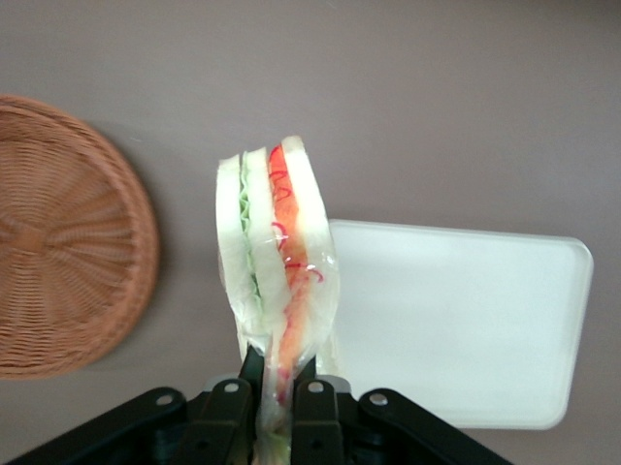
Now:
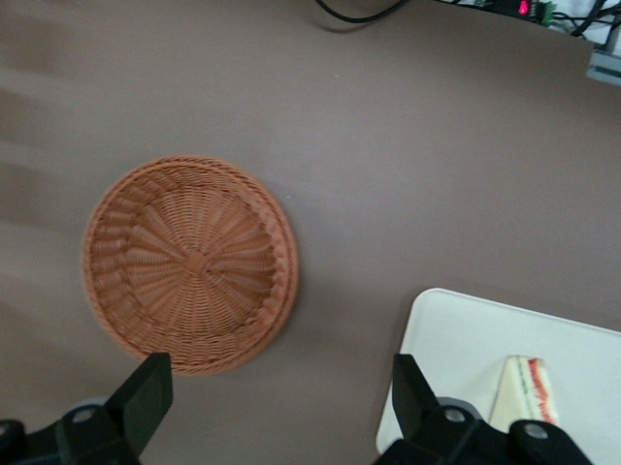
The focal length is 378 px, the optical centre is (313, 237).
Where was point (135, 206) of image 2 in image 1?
out of view
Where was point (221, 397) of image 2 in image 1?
[105, 393]
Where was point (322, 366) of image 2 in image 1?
[218, 333]
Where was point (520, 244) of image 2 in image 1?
[417, 155]
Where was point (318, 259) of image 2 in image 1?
[188, 209]
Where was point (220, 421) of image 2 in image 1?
hidden
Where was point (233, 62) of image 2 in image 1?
out of view
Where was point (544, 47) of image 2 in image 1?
out of view
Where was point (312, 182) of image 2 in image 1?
[162, 116]
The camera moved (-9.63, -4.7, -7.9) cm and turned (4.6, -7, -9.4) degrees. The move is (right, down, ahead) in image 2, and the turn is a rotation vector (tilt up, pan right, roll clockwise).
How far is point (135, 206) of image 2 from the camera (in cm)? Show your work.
Same point in image 1: out of view, so can't triangulate
Depth ≈ 52.4 cm
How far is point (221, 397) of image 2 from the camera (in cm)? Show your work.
Same point in image 1: (105, 393)
Lens distortion: small
With the camera's turn undone = (105, 393) rotated by (-4.6, 7, 9.4) degrees = (132, 387)
Parallax in x = 132 − 221 = -89 px
Pixels from centre = 132 − 313 = -181 px
Depth = (focal length × move right − pixels from centre × move ahead) ÷ parallax = (378 × (-9.63) − (-181) × (-7.9)) ÷ (-89) = (-3640.14 − 1429.9) ÷ (-89) = -5070.04 ÷ (-89) = 57.0 cm
